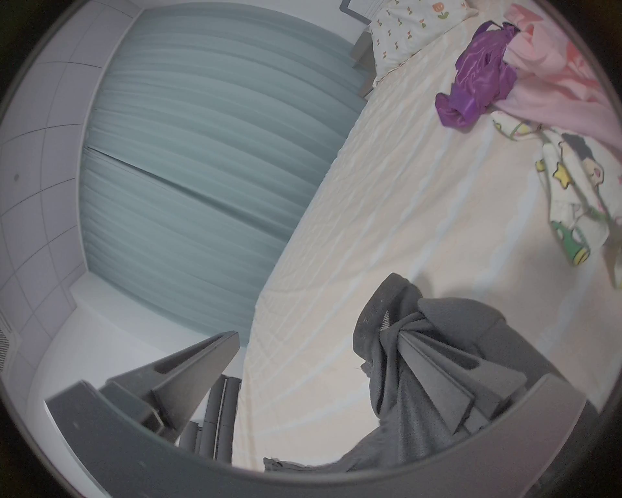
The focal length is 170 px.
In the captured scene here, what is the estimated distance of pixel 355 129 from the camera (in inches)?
27.64

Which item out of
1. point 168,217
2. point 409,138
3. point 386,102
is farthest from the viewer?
point 168,217

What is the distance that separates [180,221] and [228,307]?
100.5 cm

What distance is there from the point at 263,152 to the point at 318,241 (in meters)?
0.908

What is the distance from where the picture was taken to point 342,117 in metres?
1.000

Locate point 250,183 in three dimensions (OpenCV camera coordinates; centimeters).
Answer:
(-44.3, -48.0, 114.1)

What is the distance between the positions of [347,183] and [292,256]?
1.350ft

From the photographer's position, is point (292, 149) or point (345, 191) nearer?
point (345, 191)

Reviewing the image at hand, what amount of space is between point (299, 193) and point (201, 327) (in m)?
1.956

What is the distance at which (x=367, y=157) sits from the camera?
446 mm

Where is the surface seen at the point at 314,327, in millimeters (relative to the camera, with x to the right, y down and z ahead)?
(8, 165, 335)

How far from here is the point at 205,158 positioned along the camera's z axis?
1005 millimetres

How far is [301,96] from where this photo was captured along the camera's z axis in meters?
0.900

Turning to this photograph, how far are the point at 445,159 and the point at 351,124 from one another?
115.0cm

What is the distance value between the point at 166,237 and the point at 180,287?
0.562 metres

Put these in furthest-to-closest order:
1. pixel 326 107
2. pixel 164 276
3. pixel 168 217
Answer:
pixel 164 276
pixel 168 217
pixel 326 107

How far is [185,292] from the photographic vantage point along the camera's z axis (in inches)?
59.56

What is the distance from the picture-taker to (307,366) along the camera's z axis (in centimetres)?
29.1

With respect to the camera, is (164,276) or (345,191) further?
(164,276)

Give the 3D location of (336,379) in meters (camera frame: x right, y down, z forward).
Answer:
(0.039, 0.193, 0.210)

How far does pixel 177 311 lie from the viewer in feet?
5.284

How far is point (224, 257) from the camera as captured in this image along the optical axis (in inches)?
54.70

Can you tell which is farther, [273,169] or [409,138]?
[273,169]
